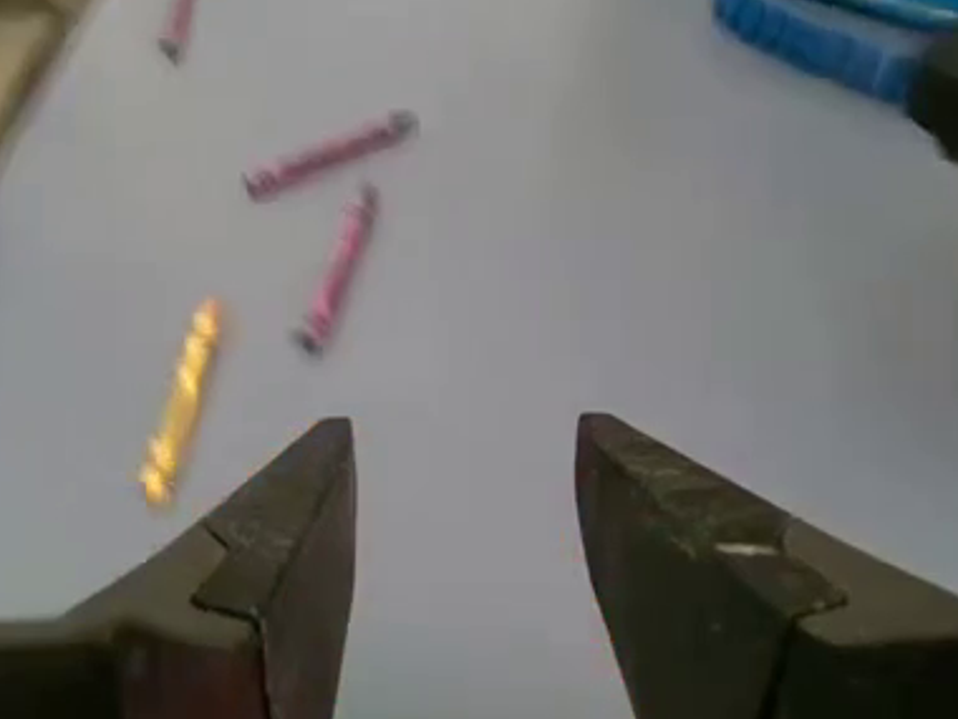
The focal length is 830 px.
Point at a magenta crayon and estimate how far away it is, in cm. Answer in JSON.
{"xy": [392, 129], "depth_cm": 41.5}
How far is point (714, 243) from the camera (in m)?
0.356
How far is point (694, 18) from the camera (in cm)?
43.8
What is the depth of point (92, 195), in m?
0.422
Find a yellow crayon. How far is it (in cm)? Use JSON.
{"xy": [167, 447], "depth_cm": 32.8}
